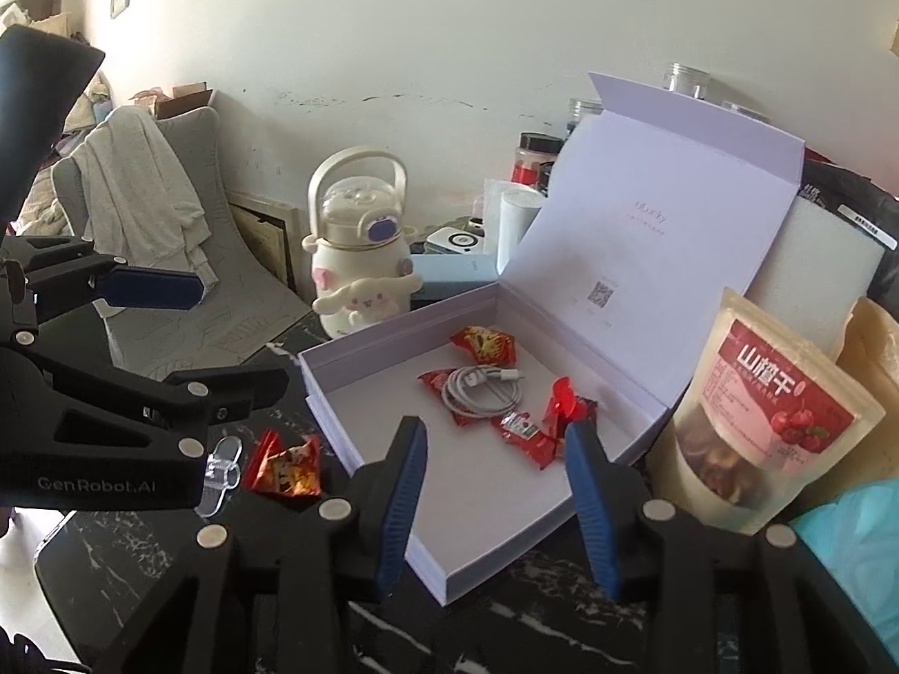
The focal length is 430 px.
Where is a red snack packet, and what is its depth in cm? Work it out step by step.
Pixel: (490, 348)
Edges: (453, 343), (515, 348)
Apparent span = √((515 − 453)² + (348 − 343)²) = 62 px
Actual span ≈ 6.1 cm
Distance = focal length × actual span / apparent span = 430 × 6.1 / 62 = 42.3 cm
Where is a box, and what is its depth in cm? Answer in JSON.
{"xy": [670, 192], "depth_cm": 35.3}
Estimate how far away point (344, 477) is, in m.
0.307
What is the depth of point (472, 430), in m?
0.359
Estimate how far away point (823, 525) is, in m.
0.217
